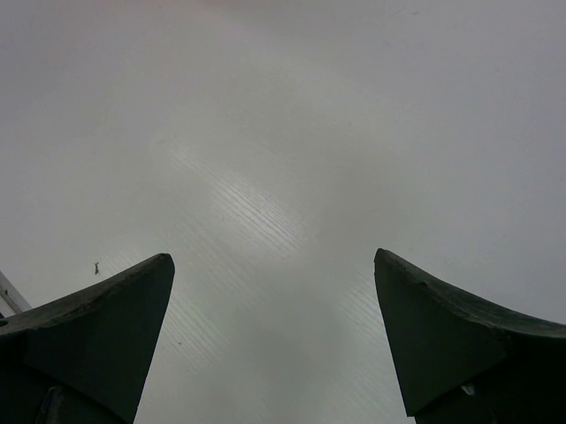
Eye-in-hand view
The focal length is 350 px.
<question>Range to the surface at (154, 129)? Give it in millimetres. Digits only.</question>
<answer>383</answer>
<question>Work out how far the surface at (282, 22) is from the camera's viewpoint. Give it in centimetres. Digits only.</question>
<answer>40.2</answer>
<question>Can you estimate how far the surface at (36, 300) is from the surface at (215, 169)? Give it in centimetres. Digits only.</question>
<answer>22.2</answer>
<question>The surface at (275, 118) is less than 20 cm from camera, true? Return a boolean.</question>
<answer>false</answer>
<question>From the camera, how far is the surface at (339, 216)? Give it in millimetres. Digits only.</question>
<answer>335</answer>
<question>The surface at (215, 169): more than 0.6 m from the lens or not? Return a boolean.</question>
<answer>false</answer>
